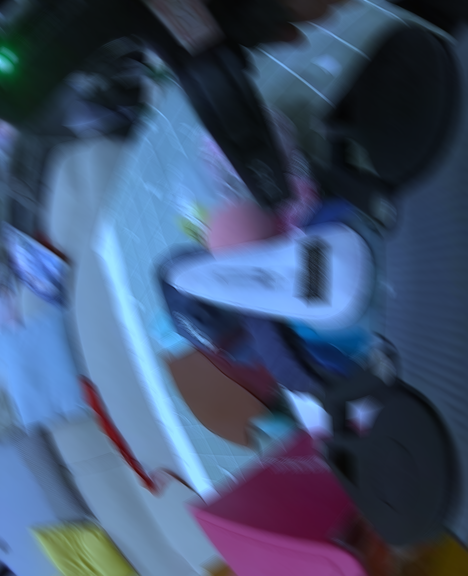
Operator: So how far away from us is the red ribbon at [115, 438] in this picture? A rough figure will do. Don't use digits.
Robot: fifty-nine centimetres
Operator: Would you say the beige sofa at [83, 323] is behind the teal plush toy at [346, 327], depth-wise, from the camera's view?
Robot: yes
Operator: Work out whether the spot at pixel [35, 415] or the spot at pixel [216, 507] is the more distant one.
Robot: the spot at pixel [35, 415]
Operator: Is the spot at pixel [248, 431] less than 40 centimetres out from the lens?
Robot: yes
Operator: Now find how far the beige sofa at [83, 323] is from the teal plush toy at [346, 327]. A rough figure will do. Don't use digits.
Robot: seventy-seven centimetres
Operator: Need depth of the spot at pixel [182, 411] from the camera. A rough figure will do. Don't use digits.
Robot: thirty-four centimetres
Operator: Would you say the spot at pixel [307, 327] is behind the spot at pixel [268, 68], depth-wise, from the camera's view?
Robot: no
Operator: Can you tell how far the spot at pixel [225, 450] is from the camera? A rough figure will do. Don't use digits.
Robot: twenty-eight centimetres
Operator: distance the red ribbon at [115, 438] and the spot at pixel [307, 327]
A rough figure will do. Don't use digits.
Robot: seventy centimetres
